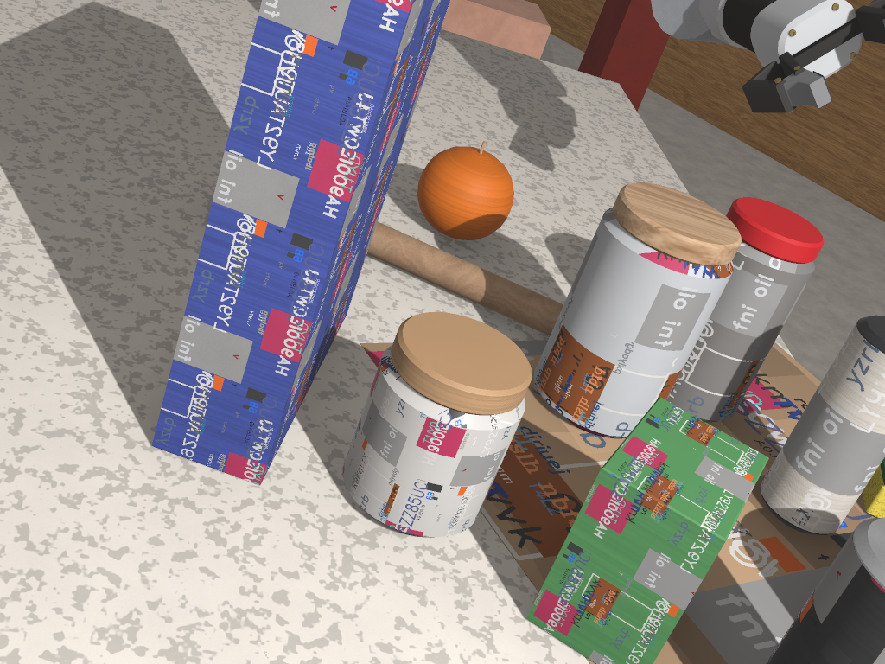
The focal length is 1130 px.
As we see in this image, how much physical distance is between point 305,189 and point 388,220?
15.55 inches

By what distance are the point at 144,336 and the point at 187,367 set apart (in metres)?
0.12

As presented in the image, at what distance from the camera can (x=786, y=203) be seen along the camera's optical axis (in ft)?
12.46

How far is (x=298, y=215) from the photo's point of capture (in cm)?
49.5

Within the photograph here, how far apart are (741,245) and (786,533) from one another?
0.18 m

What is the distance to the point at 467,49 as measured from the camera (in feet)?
4.50

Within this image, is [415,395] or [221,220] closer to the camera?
[221,220]

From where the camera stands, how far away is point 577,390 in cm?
69.7

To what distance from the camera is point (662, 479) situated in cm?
50.8

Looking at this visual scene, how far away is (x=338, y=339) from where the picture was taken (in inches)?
27.95

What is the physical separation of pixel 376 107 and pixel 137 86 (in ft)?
1.78

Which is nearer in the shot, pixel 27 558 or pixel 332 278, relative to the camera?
pixel 27 558

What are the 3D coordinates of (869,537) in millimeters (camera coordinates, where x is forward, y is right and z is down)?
(475, 180, 87)

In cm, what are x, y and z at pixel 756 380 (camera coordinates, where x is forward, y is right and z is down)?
(85.3, 23.8, 3.7)

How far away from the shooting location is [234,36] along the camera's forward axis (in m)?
1.13

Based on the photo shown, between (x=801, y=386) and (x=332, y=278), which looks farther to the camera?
(x=801, y=386)

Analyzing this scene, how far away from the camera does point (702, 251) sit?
0.65 m

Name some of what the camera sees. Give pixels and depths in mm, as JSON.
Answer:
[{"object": "jar", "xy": [436, 424], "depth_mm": 531}]
